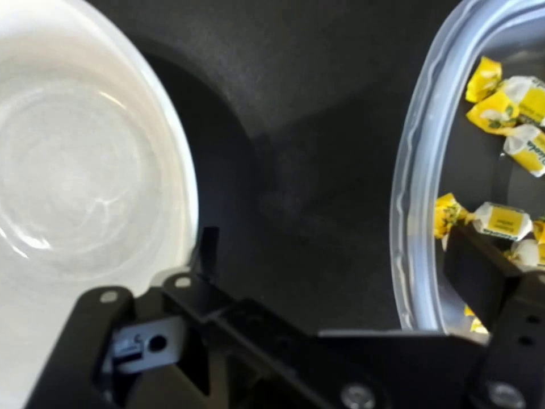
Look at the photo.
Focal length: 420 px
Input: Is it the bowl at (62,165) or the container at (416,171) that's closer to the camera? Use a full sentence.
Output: Of the bowl at (62,165) and the container at (416,171), the camera is closer to the container.
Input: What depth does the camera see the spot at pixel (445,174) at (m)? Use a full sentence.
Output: The depth of the spot at pixel (445,174) is 0.200 m.
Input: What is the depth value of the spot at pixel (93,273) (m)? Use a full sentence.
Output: The spot at pixel (93,273) has a depth from the camera of 0.212 m.
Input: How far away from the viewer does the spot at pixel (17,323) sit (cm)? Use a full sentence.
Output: The estimated depth of the spot at pixel (17,323) from the camera is 18.6 cm.
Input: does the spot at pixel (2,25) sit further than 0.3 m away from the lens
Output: No.
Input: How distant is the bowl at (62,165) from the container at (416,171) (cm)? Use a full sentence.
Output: The actual distance between the container at (416,171) and the bowl at (62,165) is close to 16.7 cm.
